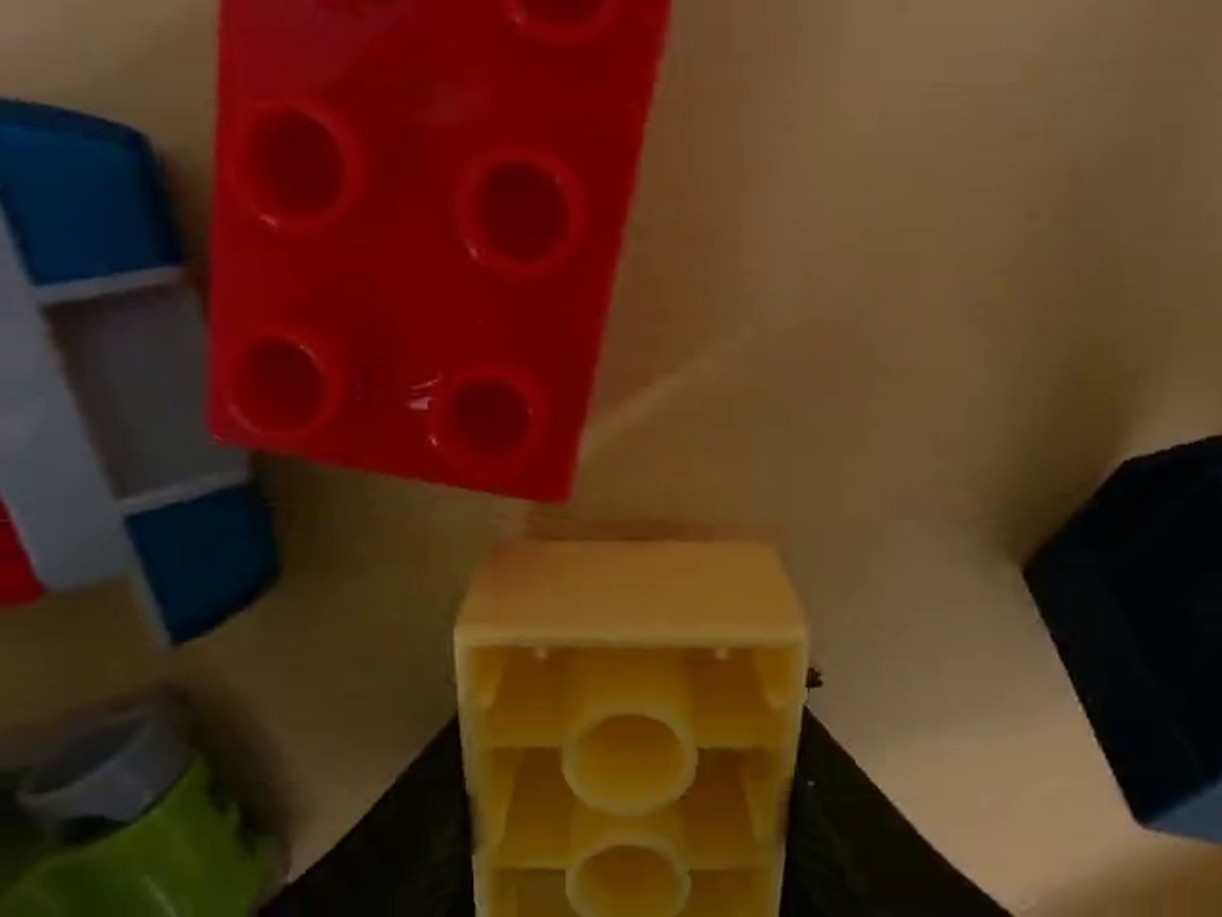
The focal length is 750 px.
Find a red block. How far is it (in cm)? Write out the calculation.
Pixel: (430, 249)
Edge pixels: (212, 239), (618, 251)
Apparent size = √((618 − 212)² + (251 − 239)²) = 406 px
Actual size ≈ 3.1 cm
Depth = focal length × actual size ÷ apparent size = 750 × 3.1 ÷ 406 = 5.7 cm
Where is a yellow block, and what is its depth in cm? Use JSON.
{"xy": [631, 736], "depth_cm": 7.6}
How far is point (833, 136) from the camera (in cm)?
7.6
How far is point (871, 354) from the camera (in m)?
0.083
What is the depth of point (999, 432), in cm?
8.6
